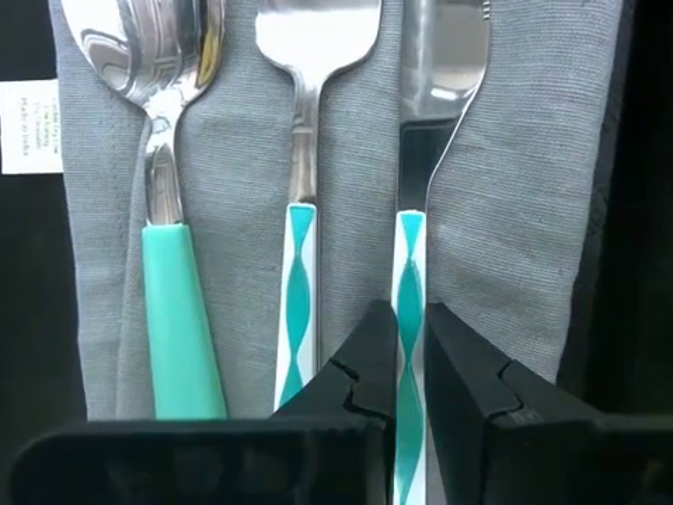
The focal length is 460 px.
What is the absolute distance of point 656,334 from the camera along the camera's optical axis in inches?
3.48

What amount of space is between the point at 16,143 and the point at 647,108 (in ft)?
0.508

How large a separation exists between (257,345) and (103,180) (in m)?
0.057

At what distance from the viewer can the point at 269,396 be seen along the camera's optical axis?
0.116 meters

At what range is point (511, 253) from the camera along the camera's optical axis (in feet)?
0.310

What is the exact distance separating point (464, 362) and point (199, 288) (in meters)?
0.070

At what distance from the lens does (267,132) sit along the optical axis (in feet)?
0.346

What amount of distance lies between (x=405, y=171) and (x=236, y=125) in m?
0.040

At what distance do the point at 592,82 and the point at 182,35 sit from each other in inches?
3.46

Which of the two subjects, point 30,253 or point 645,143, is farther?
point 30,253

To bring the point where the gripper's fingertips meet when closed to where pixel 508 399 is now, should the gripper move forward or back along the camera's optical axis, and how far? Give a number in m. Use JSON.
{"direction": "back", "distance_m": 0.046}

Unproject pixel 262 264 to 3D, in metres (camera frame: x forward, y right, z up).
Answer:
(0.111, -0.017, -0.003)

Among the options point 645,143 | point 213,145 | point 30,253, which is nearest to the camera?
point 645,143

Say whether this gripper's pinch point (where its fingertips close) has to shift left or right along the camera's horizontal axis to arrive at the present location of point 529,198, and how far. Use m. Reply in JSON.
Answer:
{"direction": "right", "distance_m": 0.020}

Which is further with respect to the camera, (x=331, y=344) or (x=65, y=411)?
(x=65, y=411)

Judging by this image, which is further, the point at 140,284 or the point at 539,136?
the point at 140,284

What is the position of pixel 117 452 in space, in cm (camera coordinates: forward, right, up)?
(3.5, -1.6, -1.5)

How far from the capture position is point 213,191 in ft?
0.361

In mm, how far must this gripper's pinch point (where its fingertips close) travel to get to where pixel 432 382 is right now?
20

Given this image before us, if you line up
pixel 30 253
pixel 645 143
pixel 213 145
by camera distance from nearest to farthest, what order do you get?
pixel 645 143 < pixel 213 145 < pixel 30 253

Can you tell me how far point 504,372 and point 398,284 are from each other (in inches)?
1.46

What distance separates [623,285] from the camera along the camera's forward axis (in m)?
0.091

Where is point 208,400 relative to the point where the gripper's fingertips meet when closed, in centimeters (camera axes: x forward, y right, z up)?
(1.0, -5.2, -1.9)

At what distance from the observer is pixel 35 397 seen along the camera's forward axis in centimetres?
14.3

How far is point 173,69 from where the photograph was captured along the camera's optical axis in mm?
107

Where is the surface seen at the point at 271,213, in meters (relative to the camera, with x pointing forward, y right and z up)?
(0.108, -0.015, 0.009)

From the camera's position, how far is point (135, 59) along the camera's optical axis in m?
0.106
